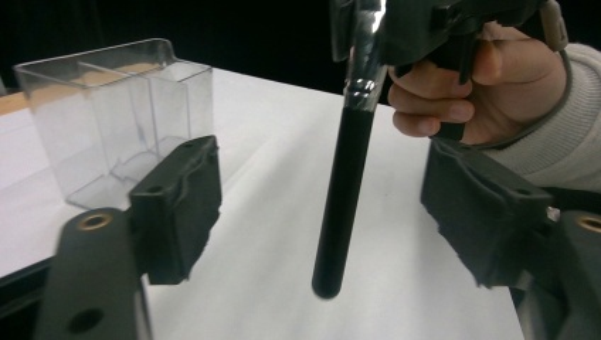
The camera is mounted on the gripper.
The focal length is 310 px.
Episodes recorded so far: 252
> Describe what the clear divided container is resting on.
The clear divided container is resting on a white surface.
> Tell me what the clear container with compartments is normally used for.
It is normally used for storing and sorting small items.
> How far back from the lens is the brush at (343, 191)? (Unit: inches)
4.5 inches
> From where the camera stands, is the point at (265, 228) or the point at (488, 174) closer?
The point at (488, 174)
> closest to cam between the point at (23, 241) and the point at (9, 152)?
The point at (23, 241)
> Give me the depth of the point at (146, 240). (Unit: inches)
3.1 inches
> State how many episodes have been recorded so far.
So far, 252 episodes have been recorded.
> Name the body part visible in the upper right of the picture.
A person's hand.
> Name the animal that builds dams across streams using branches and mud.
The beaver.
